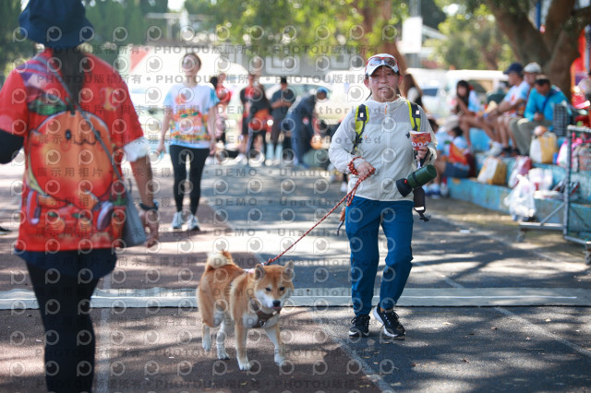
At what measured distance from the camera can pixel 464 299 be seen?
25.9ft

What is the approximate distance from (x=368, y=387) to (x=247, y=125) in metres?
18.2

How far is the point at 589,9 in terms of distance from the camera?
17578 mm

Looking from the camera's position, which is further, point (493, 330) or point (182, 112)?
point (182, 112)

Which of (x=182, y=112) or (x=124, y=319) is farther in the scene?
(x=182, y=112)

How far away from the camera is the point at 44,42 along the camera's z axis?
3875 millimetres

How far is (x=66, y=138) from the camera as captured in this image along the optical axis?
3.88 m

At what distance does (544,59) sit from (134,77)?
28.4 ft

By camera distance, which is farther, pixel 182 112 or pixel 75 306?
pixel 182 112

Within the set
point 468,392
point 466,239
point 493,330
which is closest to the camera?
point 468,392

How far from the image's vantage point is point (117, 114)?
13.2 ft

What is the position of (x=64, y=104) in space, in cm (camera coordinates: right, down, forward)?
(-105, -42, 387)

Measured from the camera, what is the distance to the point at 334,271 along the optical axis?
361 inches

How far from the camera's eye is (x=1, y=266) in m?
9.16

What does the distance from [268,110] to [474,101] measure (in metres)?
6.48

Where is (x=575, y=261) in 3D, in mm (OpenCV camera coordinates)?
(3293, 765, 10000)

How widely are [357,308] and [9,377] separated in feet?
8.39

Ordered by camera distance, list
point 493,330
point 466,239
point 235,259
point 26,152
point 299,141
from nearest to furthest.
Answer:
point 26,152, point 493,330, point 235,259, point 466,239, point 299,141

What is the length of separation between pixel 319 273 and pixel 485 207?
6670mm

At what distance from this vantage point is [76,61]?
3.92 meters

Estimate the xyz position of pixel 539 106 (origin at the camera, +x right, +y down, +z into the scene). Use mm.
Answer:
(4159, -1533, 14492)

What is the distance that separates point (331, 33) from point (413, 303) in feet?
70.3

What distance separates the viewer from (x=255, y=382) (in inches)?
213
